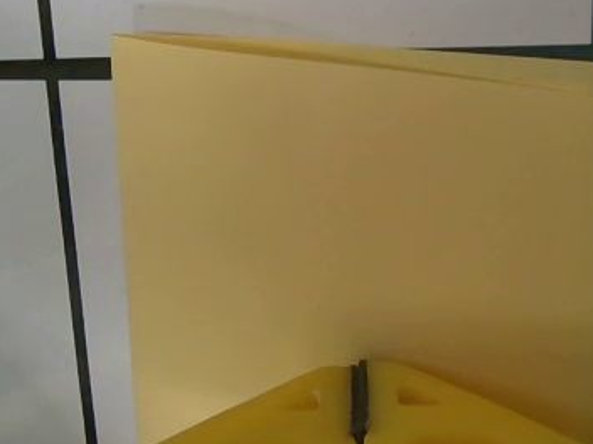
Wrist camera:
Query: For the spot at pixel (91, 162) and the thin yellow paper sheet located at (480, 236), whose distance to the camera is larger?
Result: the spot at pixel (91, 162)
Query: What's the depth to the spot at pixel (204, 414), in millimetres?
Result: 120mm
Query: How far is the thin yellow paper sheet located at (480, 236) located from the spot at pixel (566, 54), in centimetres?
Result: 2.4cm
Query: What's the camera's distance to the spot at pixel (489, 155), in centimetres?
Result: 7.6cm
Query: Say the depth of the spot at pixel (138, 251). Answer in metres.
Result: 0.121m
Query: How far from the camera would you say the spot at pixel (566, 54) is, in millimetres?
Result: 69mm
